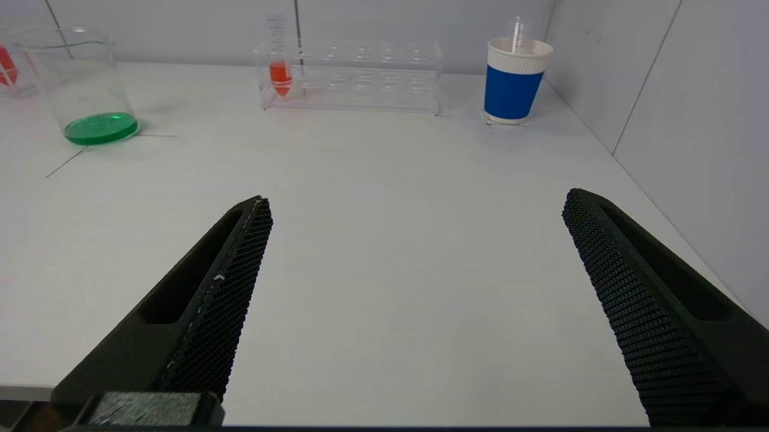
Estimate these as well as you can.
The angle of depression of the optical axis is 38°.
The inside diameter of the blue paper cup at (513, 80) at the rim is 6.5 cm.
